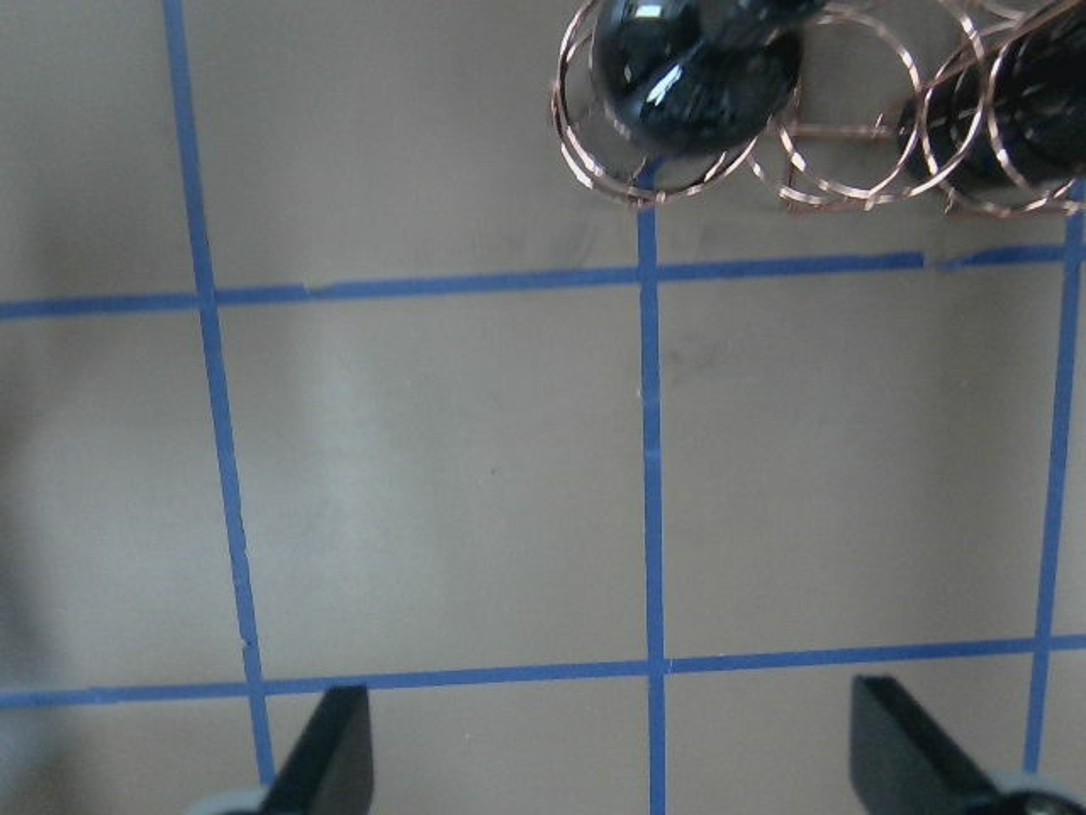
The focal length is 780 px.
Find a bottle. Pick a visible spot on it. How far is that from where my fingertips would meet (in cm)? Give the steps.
Where the fingertips would meet: pixel (606, 697), depth ≈ 16.0 cm
Bottle: pixel (691, 75), depth ≈ 24.9 cm
Forward = object depth - fingertip depth = 24.9 - 16.0 = 8.9 cm
Right of the fingertips ≈ 3.3 cm
Down from the fingertips ≈ -16.4 cm
Distance = √(forward² + right² + down²) = √(8.9² + 3.3² + (-16.4)²) = 18.9 cm
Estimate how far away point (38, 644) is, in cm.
47.0
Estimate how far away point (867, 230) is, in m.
0.427
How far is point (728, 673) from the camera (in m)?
0.478
